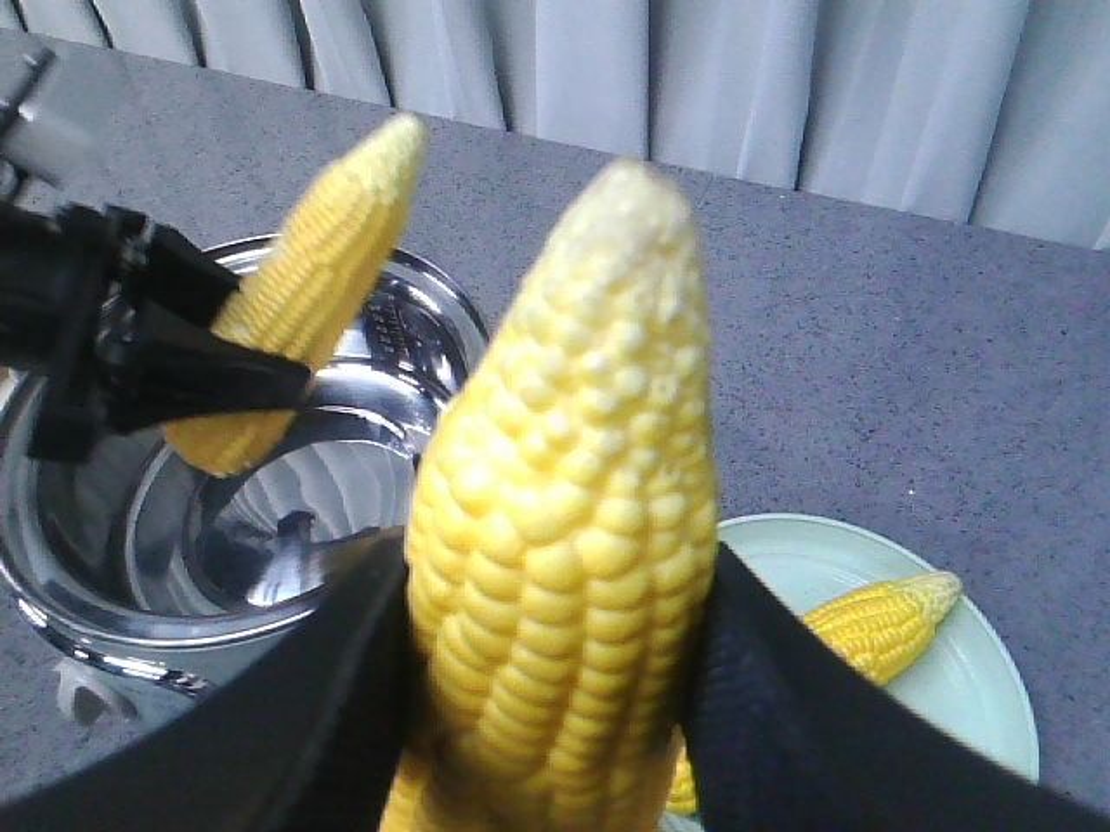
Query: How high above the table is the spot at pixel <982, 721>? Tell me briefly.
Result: It's 2.0 cm up.
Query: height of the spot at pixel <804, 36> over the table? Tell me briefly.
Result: Its height is 12.5 cm.
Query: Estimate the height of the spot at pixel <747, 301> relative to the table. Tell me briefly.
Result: Its height is 0.0 cm.
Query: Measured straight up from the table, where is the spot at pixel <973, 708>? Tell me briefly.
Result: Its height is 1.9 cm.
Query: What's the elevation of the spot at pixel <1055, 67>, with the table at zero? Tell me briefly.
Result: It's 11.9 cm up.
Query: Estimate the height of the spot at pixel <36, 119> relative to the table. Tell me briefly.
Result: Its height is 27.7 cm.
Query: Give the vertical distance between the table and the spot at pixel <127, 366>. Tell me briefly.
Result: Its height is 21.4 cm.
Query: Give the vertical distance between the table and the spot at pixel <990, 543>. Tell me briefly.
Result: It's 0.0 cm up.
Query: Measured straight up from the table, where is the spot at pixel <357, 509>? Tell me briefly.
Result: It's 1.6 cm up.
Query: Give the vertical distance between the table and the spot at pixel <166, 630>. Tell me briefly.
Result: It's 11.6 cm up.
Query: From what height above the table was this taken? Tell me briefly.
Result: The camera is at 43.6 cm.
